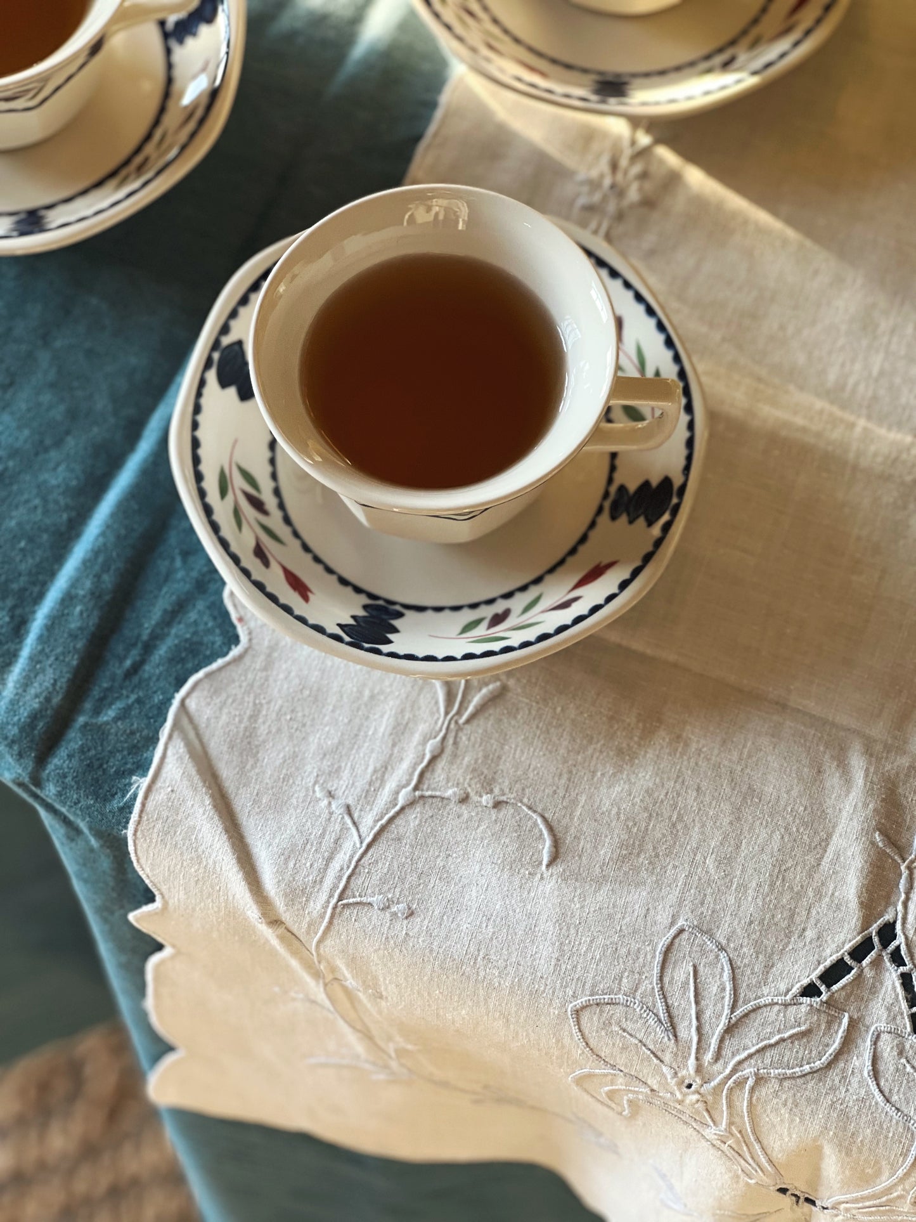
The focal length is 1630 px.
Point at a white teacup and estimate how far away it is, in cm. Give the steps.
Location: (477, 241)
Opposite edges: (260, 296), (674, 417)
Size in pixels = sqrt((674 - 260)^2 + (417 - 296)^2) = 431 px
True size ≈ 10.8 cm
Distance from the camera = focal length * true size / size in pixels = 1630 * 10.8 / 431 = 40.8 cm
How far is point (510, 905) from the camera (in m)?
0.420
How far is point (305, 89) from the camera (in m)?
0.514
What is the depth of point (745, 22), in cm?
48.2
